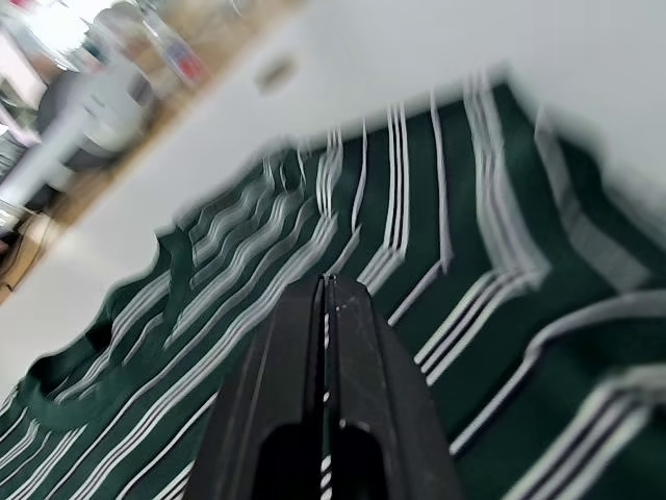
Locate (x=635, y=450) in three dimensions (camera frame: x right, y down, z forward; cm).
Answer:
(7.5, 4.6, 7.7)

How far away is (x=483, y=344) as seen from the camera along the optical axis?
0.105m

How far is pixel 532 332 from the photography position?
9.9 centimetres

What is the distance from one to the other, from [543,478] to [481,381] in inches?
1.06

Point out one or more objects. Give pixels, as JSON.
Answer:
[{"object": "striped cloth", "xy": [468, 209]}]

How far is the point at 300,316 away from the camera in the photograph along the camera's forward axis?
0.071 meters

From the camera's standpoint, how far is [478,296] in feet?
0.373

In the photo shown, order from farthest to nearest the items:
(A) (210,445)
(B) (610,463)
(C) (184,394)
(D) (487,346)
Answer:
(C) (184,394), (D) (487,346), (B) (610,463), (A) (210,445)

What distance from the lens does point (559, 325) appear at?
0.316 ft

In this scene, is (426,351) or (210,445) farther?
(426,351)

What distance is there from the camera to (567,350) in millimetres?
93

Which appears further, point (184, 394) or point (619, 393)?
point (184, 394)

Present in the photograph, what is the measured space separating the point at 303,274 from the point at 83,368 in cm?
20.5

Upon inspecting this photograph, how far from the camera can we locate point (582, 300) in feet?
0.316

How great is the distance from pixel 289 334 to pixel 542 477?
0.242ft

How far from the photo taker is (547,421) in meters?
0.084

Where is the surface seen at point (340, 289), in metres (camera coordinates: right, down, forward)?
(0.001, 0.005, 0.081)

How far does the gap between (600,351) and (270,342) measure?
9.2cm
